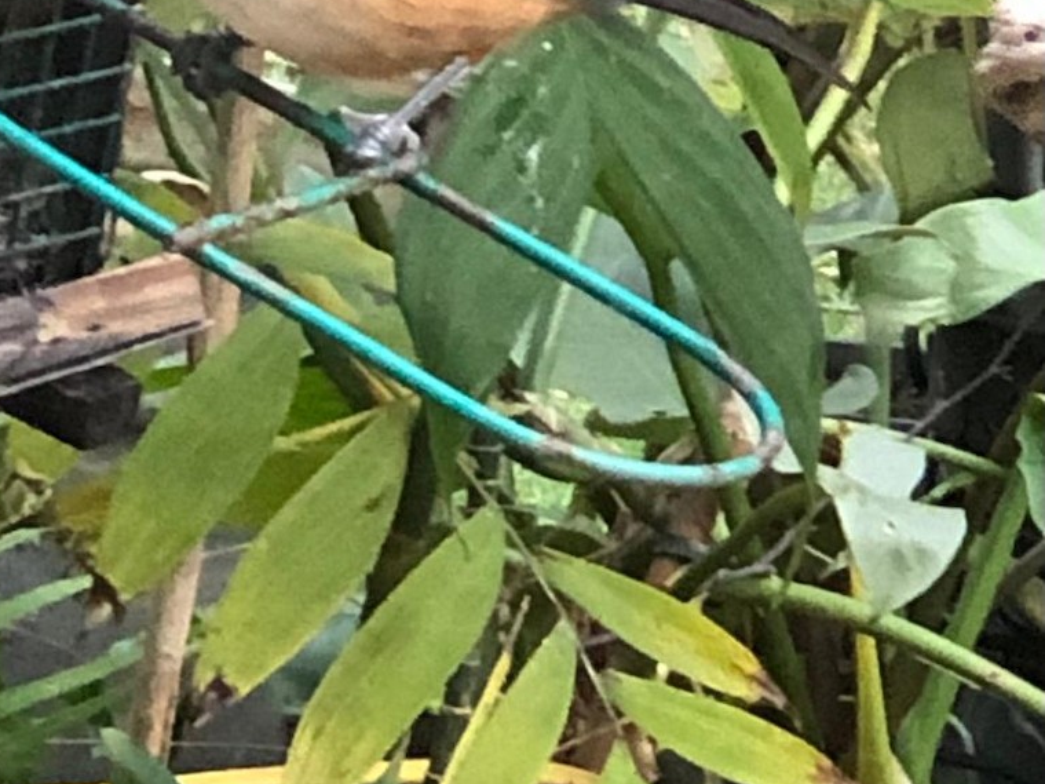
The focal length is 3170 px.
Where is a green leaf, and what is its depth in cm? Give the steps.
Location: (700, 210)
Edges: (584, 21), (815, 447)
Apparent size = sqrt((815 - 584)^2 + (447 - 21)^2) = 485 px
Real size: about 10.9 cm
Depth = focal length * real size / apparent size = 3170 * 10.9 / 485 = 71.2 cm
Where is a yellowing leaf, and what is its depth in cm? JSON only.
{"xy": [391, 668], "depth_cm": 78.8}
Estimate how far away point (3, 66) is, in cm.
76.8
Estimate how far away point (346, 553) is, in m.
0.806
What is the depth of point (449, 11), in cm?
75.9
